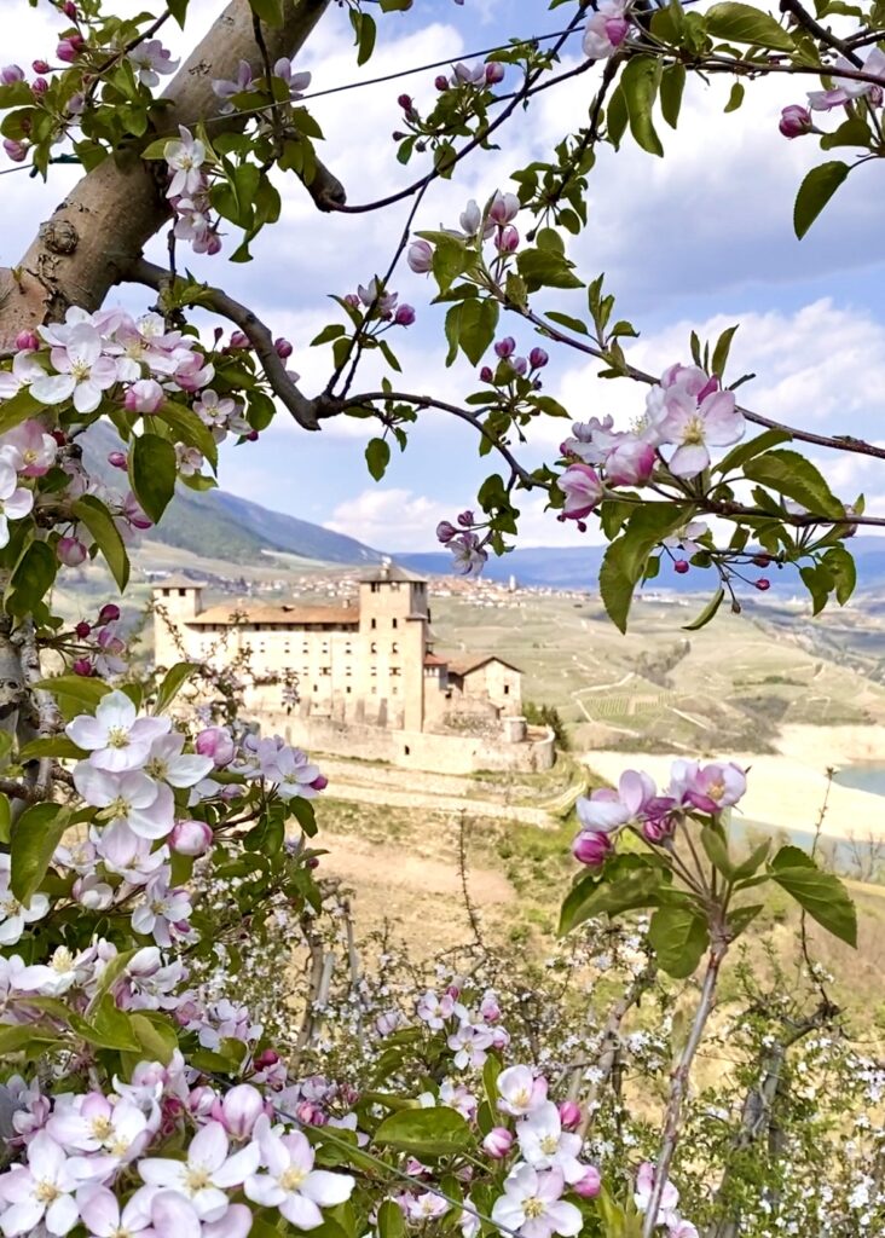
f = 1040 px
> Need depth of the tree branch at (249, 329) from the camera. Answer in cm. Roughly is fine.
approx. 103 cm
